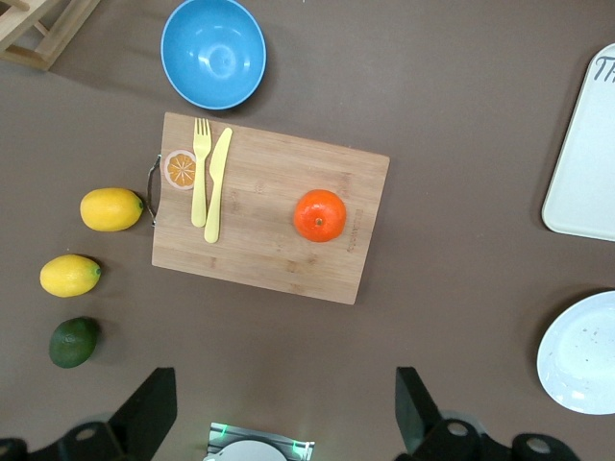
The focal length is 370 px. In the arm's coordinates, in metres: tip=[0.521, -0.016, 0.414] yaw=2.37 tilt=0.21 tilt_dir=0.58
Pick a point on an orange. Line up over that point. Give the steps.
Orange: at (319, 221)
Spot straight below the gripper: (314, 205)
Offset right in the image ≈ 0.007 m
Offset up in the image ≈ -0.021 m
Image right, in the arm's axes = (cos(yaw), sin(yaw)) = (cos(2.37), sin(2.37)) = (-0.717, 0.697)
Image up, in the arm's axes = (-sin(yaw), cos(yaw)) = (-0.697, -0.717)
Move = offset right × image right + offset up × image up = 0.007 × (-0.717, 0.697) + (-0.021) × (-0.697, -0.717) = (0.010, 0.020) m
Goal = tip + move = (0.521, -0.016) + (0.010, 0.020) = (0.531, 0.004) m
Length of the move = √(0.010² + 0.020²) = 0.022 m
Already lined up (within 0.02 m)? 0.022 ≥ 0.02, so no
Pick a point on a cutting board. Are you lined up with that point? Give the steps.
Cutting board: at (261, 252)
Spot straight below the gripper: (314, 205)
Offset right in the image ≈ -0.083 m
Offset up in the image ≈ -0.084 m
Image right, in the arm's axes = (cos(yaw), sin(yaw)) = (cos(2.37), sin(2.37)) = (-0.717, 0.697)
Image up, in the arm's axes = (-sin(yaw), cos(yaw)) = (-0.697, -0.717)
Move = offset right × image right + offset up × image up = -0.083 × (-0.717, 0.697) + (-0.084) × (-0.697, -0.717) = (0.118, 0.002) m
Goal = tip + move = (0.521, -0.016) + (0.118, 0.002) = (0.639, -0.014) m
Length of the move = √(0.118² + 0.002²) = 0.118 m
Lined up (within 0.02 m)? 0.118 ≥ 0.02, so no
